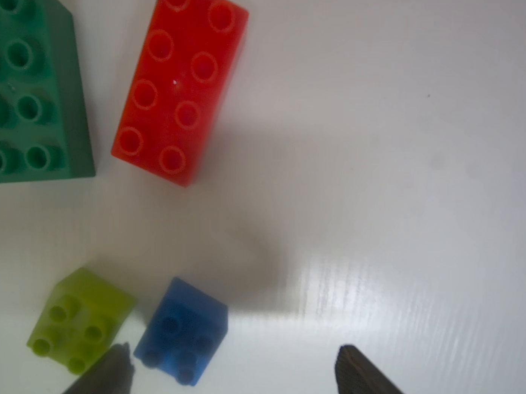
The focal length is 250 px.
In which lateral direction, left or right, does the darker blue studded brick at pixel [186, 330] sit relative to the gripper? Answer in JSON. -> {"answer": "left"}
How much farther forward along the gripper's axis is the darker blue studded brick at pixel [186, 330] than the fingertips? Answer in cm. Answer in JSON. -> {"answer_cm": 1.3}
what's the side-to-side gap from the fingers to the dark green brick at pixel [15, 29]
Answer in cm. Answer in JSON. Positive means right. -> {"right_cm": -7.9}
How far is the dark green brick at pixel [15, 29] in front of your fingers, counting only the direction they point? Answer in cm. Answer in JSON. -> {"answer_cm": 4.7}
